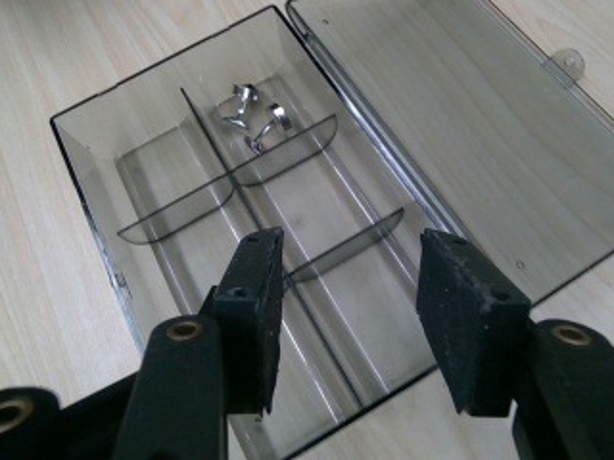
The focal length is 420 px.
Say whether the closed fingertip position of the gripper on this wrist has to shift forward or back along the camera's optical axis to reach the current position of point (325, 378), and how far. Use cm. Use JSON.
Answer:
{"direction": "forward", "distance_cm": 7.6}

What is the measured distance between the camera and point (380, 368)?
7.38 inches

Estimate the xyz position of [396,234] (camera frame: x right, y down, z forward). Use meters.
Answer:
(0.045, 0.002, 0.208)

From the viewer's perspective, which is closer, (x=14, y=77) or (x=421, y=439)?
(x=421, y=439)

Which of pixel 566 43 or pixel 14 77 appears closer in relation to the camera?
pixel 566 43

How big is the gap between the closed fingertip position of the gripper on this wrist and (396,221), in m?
0.10

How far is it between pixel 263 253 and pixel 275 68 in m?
0.19

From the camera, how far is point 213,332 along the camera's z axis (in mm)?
68

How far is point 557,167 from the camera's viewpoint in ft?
0.69

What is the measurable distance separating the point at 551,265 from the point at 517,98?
0.09 meters

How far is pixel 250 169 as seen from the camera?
0.688ft

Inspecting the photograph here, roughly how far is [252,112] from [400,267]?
0.400 ft

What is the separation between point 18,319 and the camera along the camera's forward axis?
21.4cm

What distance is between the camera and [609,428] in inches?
1.94

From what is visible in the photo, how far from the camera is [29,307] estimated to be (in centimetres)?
21.6

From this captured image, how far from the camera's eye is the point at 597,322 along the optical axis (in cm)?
18.6

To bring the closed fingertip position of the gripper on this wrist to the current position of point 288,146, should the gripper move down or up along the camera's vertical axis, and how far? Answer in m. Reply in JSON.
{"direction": "up", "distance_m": 0.048}

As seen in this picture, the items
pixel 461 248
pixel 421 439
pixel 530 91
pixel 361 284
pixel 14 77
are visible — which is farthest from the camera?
pixel 14 77

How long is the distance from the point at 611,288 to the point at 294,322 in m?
0.15

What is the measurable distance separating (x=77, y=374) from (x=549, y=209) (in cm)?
24.5

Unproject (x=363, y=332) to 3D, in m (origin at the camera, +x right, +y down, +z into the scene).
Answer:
(0.026, 0.048, 0.194)

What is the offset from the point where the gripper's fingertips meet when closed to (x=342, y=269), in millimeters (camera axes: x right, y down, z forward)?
(8, 13, 93)

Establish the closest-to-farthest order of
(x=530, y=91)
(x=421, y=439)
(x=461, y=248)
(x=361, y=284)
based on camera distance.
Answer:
(x=461, y=248) < (x=421, y=439) < (x=361, y=284) < (x=530, y=91)

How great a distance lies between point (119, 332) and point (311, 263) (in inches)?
3.97

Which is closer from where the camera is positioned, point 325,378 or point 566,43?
point 325,378

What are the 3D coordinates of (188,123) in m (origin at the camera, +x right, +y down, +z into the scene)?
(-0.069, -0.062, 0.244)

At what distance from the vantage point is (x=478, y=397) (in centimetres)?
7.5
